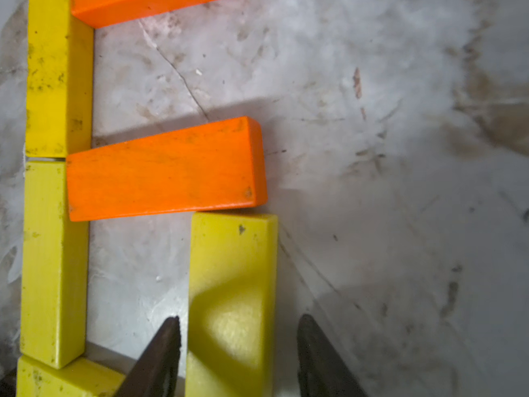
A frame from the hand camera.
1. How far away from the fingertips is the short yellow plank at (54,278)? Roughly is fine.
The gap is 0.09 m.
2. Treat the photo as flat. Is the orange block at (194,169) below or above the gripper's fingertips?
The orange block at (194,169) appears above the gripper's fingertips in the photo.
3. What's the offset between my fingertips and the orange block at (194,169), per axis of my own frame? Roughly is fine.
Estimate: 0.02 m to the left, 0.05 m up and 0.03 m forward.
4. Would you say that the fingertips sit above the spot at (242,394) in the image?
Yes.
